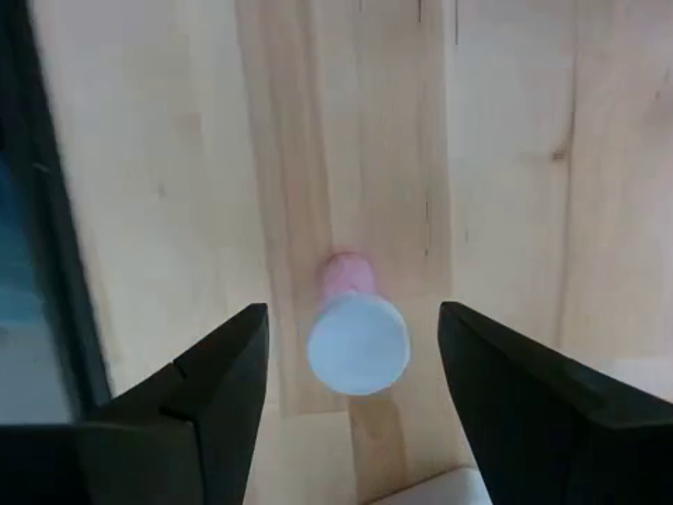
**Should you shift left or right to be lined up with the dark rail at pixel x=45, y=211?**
left

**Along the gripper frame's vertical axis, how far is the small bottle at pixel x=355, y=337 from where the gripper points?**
down: 7 mm

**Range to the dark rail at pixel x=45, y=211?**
about 174 mm

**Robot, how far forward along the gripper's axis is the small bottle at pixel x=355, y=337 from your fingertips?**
about 6 mm

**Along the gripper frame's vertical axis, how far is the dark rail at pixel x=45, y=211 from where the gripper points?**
up: 8 mm

